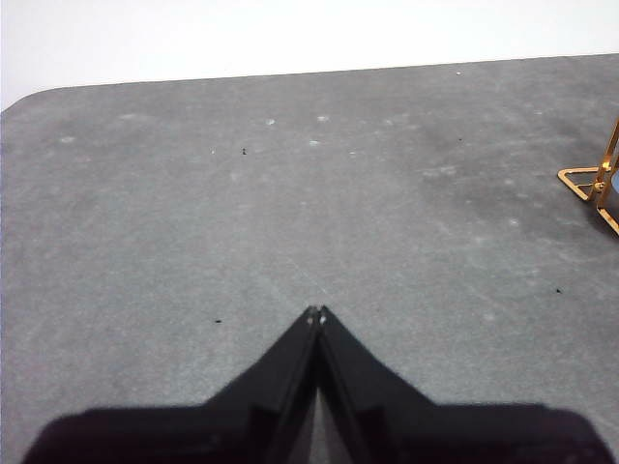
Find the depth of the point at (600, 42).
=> Approximately 0.716 metres.
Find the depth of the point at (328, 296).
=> Approximately 0.290 metres.
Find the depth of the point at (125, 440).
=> Approximately 0.052 metres.
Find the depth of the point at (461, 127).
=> Approximately 0.499 metres.
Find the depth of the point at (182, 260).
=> Approximately 0.326 metres.
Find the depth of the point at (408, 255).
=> Approximately 0.320 metres.
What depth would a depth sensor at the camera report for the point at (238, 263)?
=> Approximately 0.320 metres.
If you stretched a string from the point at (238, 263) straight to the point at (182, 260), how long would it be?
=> Approximately 0.043 metres.
